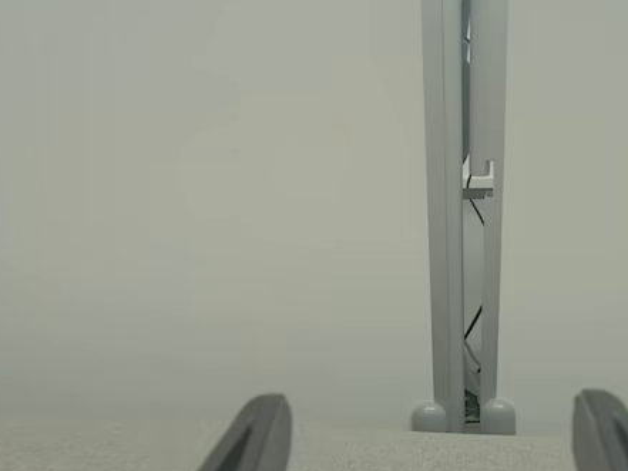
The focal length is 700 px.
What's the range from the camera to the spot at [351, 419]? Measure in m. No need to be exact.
0.77m or so.
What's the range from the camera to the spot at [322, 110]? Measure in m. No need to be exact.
0.71m or so.
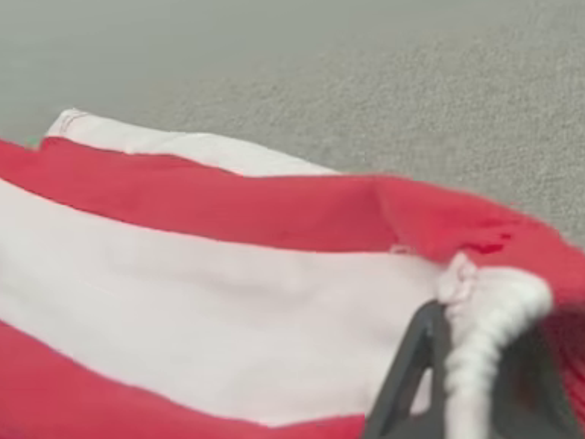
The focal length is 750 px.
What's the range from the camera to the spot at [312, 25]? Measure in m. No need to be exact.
0.65m or so.
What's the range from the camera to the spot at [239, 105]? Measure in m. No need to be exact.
0.30m or so.
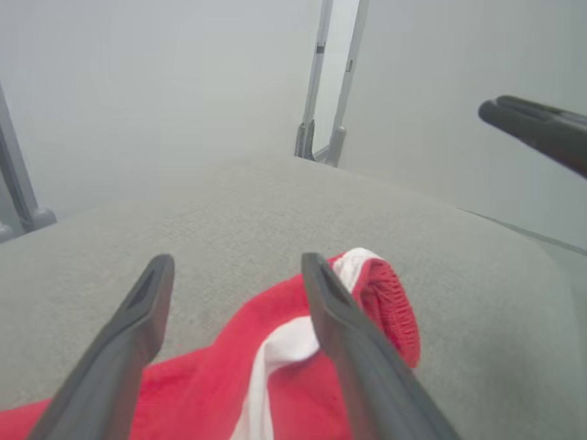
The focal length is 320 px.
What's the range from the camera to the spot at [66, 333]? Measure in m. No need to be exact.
0.19m or so.
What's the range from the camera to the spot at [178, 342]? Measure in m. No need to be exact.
0.20m or so.
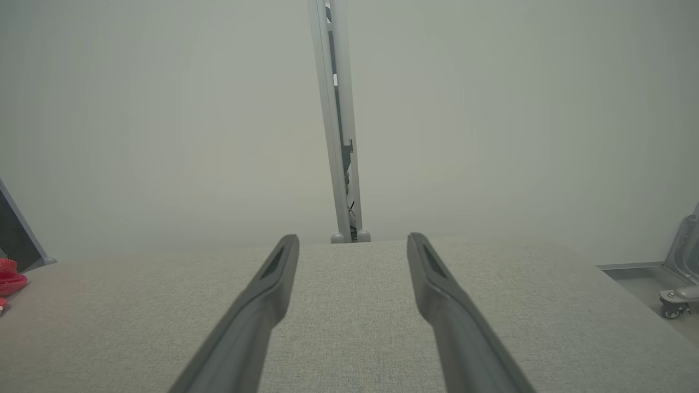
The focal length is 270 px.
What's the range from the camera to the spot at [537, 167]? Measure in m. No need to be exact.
0.68m or so.
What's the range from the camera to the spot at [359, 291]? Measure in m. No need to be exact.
0.35m or so.
